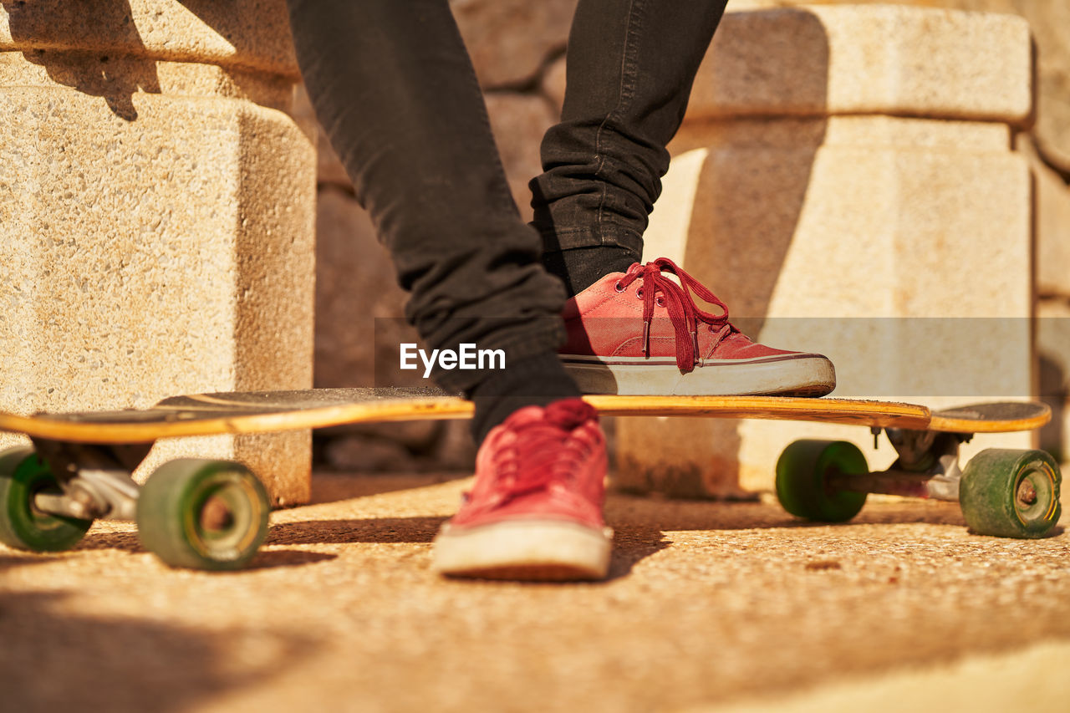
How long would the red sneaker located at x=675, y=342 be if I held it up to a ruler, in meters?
0.24 meters
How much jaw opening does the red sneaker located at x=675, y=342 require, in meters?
0.10 meters
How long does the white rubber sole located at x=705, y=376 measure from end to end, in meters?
0.23 meters
